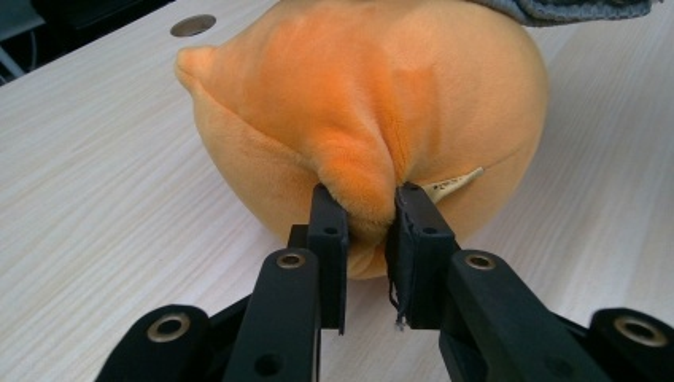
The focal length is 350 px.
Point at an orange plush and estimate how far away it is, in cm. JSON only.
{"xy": [374, 102], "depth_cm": 10.8}
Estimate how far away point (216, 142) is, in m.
0.11
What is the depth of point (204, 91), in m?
0.11
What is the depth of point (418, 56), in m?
0.11
